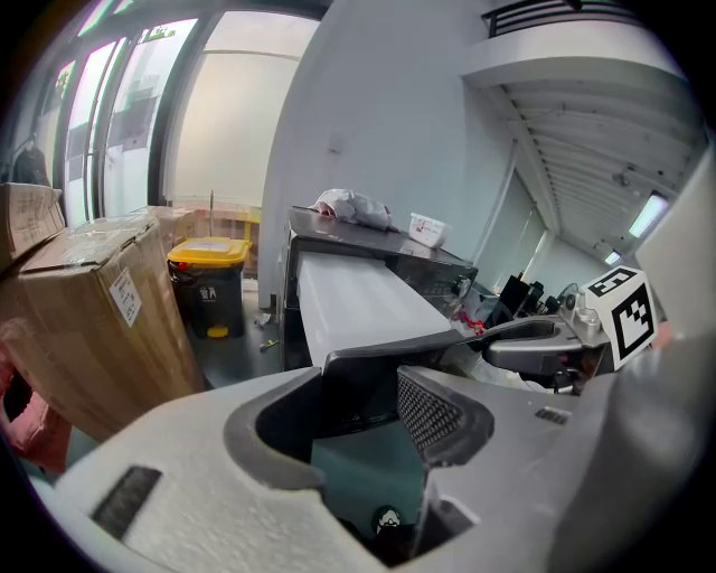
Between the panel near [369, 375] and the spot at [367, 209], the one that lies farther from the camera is the spot at [367, 209].
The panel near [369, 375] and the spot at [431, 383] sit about forty-six millimetres from each other.
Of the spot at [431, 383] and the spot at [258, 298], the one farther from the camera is the spot at [258, 298].
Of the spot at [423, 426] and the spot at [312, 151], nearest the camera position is the spot at [423, 426].
